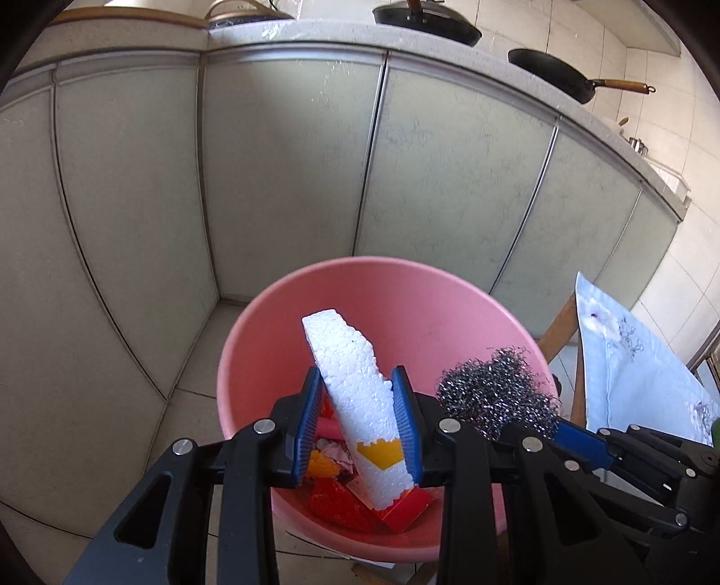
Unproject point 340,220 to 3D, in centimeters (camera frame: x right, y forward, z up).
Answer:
(-3.9, 60.4, 19.0)

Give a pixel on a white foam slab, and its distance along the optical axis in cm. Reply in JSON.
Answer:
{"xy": [356, 396], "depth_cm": 11.0}

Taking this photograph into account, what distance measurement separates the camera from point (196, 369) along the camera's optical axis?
1.980 ft

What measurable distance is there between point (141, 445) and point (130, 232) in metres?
0.406

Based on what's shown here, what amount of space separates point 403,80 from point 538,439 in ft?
1.866

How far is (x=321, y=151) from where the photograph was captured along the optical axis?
49.8 cm

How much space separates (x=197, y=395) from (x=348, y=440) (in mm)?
605

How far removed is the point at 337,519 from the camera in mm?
201

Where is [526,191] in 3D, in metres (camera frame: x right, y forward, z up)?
(0.392, 0.516, 0.264)

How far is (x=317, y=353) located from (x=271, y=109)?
0.542 meters

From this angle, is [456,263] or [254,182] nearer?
[254,182]

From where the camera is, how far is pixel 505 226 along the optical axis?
0.584 meters

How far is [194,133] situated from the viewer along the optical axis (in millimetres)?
435

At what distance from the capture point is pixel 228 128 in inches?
17.78

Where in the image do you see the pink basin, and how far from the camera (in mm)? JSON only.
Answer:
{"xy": [405, 315], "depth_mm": 265}

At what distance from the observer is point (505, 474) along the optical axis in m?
0.060

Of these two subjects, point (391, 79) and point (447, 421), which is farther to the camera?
point (391, 79)

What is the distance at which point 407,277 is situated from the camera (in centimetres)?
24.3

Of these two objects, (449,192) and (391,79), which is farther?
(449,192)
